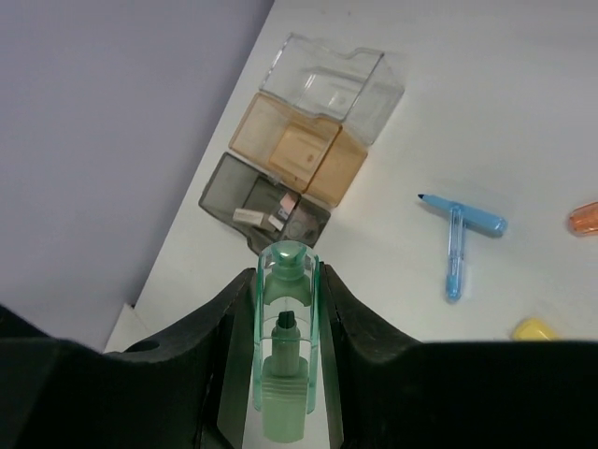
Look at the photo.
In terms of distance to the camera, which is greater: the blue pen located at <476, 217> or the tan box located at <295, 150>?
The tan box sits farther back.
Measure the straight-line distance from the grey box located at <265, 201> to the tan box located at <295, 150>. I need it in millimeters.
roughly 79 mm
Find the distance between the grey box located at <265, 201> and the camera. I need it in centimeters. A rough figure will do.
I'd say 50 cm.
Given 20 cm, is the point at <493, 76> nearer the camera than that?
no
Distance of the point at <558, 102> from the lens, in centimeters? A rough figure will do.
31 cm or so.
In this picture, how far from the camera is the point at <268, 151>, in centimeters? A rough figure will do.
Roughly 51 cm from the viewpoint.
